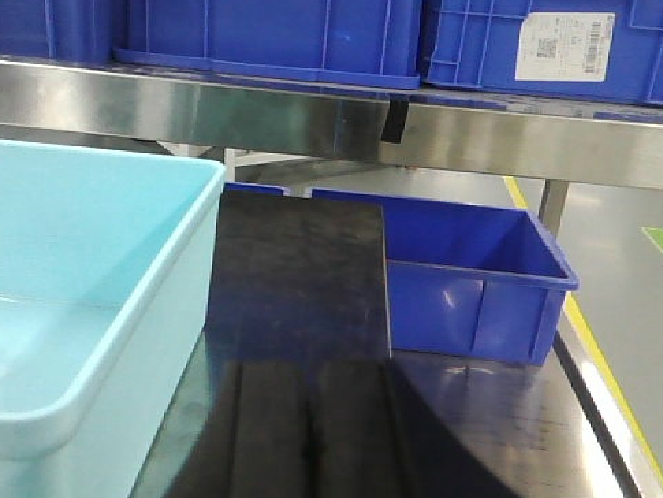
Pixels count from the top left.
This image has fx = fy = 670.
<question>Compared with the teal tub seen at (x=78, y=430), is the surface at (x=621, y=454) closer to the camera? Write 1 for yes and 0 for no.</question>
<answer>0</answer>
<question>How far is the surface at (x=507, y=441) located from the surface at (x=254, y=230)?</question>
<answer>approximately 0.640 m</answer>
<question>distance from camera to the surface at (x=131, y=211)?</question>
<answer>approximately 0.400 m</answer>
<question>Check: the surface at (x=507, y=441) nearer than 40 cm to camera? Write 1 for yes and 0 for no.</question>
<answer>0</answer>
